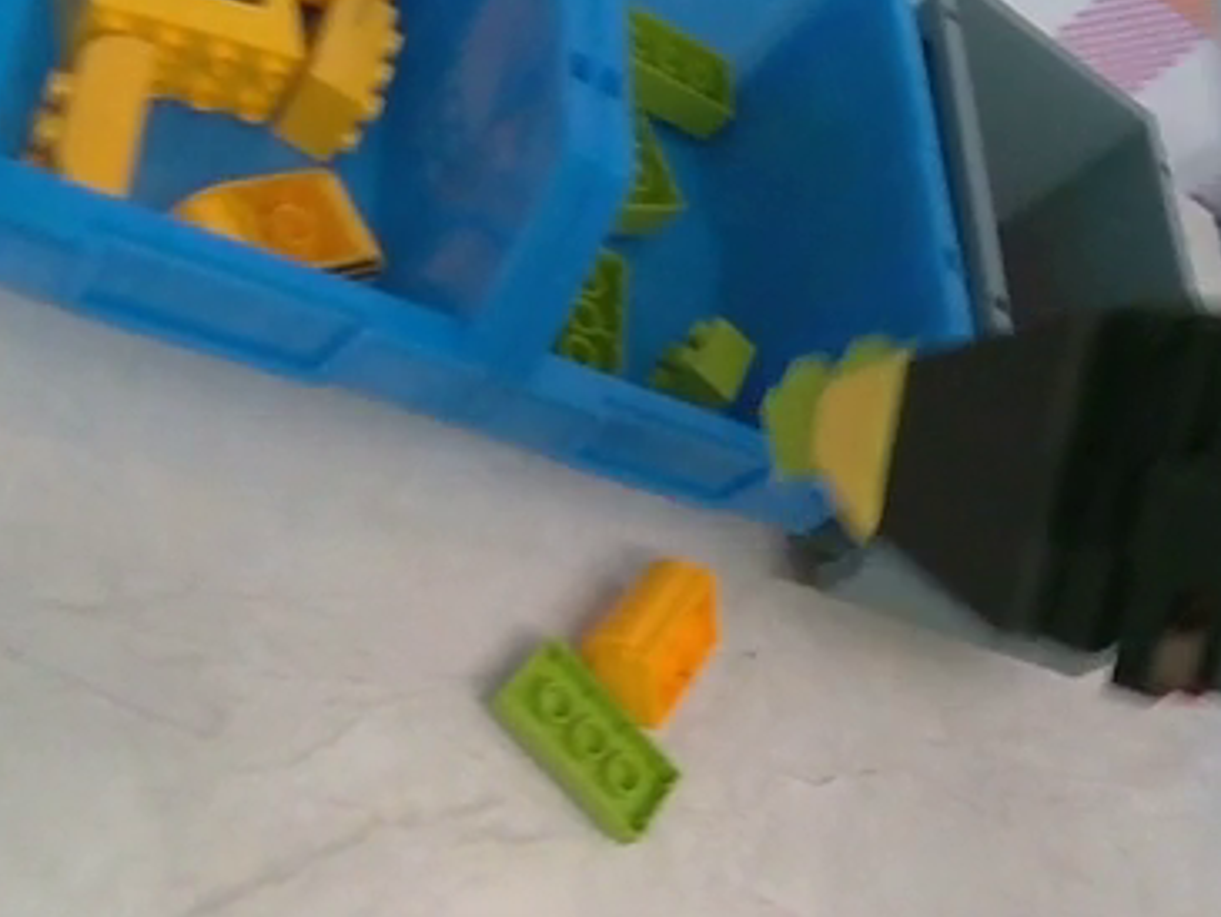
Compute the real length of the green brick at pixel (556, 711). (in cm) Leave out the unit. -> 6.2
depth from camera for the blue bin at pixel (490, 179)
(in cm) Leave out the unit. -> 37.7
Distance between the blue bin at pixel (490, 179) and the green brick at pixel (556, 711) please
(in cm) Leave out the unit. -> 16.0
what is distance of the green brick at pixel (556, 711) to the camera
(in cm) Leave out the unit. -> 41.3
